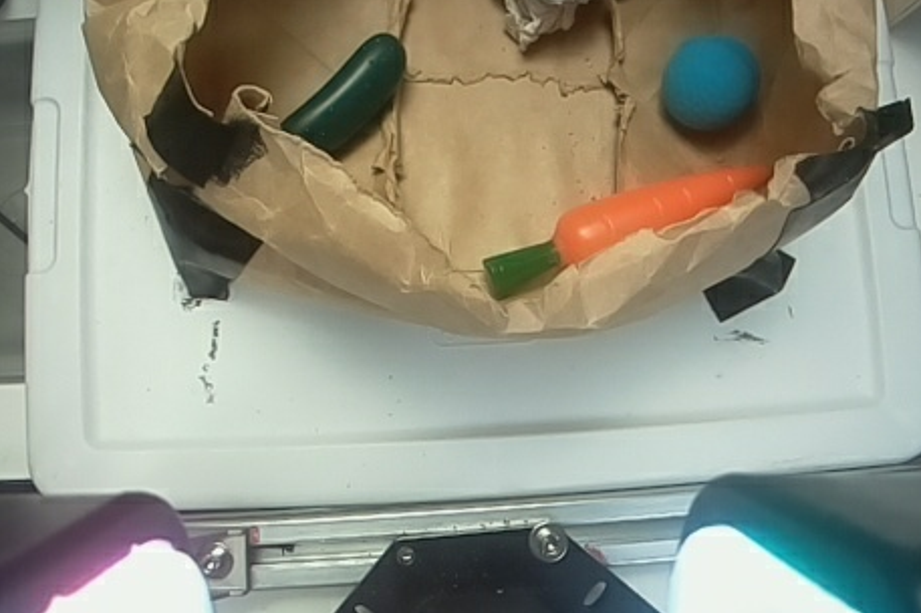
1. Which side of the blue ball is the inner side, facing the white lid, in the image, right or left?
Left
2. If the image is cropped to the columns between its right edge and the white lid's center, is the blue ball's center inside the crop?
Yes
